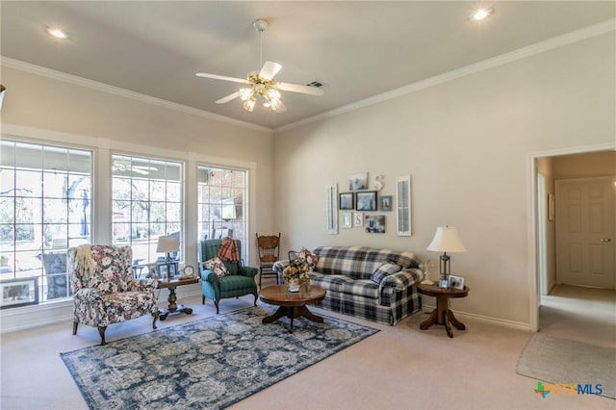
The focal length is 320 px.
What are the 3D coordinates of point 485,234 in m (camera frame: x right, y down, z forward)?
(2.27, 0.38, 4.13)

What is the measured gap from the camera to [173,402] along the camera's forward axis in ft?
7.79

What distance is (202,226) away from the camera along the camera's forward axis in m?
5.94

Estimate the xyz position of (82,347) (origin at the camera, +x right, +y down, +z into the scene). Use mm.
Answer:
(-2365, 1498, 3379)

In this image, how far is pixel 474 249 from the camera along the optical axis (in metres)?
4.22

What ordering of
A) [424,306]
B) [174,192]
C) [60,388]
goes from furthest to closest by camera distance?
1. [174,192]
2. [424,306]
3. [60,388]

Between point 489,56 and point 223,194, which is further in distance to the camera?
point 223,194

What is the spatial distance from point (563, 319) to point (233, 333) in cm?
424

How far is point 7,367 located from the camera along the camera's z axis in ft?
9.68

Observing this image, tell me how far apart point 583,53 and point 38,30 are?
578 cm

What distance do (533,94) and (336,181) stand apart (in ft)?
10.0

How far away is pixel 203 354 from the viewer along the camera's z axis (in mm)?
3186

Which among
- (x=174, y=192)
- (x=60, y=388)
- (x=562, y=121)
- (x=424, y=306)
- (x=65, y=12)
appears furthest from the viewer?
(x=174, y=192)

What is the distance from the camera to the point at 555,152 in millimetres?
3650

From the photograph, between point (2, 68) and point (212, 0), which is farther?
point (2, 68)

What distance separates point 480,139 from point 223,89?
3.69 meters

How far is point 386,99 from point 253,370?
13.9 feet

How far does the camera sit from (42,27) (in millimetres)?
3291

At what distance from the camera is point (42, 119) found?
4.21 meters

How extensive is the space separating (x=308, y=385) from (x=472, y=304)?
2698 millimetres

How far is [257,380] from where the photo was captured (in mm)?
2664

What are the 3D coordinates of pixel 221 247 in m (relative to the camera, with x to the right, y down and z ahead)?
(-1.42, 0.71, 5.32)

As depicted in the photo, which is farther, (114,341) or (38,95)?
(38,95)
